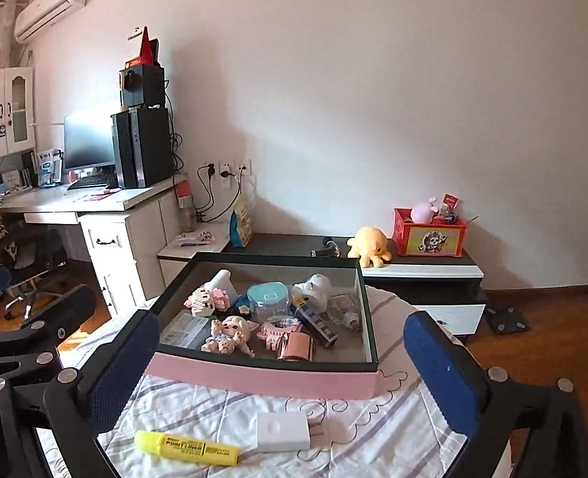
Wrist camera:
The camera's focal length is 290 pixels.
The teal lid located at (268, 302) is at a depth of 385 mm.
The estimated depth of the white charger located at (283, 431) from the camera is 223 mm.
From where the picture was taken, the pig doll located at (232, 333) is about 323 mm away.
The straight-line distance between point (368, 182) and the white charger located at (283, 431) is 1262 mm.
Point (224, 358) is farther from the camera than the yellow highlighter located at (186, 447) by 67 mm.
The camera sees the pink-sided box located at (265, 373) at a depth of 267 mm.
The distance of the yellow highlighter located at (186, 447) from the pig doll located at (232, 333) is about 147 mm.
